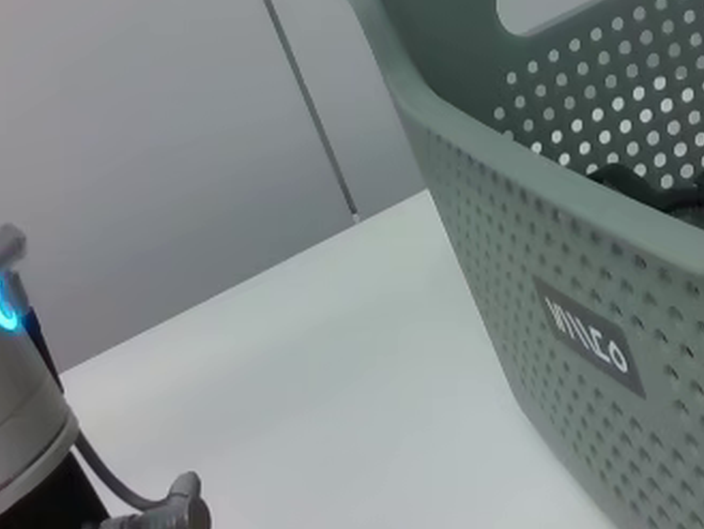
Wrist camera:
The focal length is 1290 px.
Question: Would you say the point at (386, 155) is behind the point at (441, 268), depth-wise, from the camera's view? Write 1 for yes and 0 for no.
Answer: 1

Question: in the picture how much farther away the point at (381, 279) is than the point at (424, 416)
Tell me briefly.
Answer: Looks like 12.8 centimeters.

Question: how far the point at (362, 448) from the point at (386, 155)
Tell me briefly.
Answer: ~33.1 centimeters

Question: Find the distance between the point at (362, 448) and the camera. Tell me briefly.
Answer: Roughly 52.9 centimeters.

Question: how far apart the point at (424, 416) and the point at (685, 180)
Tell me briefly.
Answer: They're about 14.6 centimeters apart.

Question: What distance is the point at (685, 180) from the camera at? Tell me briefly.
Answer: Roughly 53.0 centimeters.

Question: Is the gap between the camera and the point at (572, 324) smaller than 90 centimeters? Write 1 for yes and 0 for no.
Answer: 1

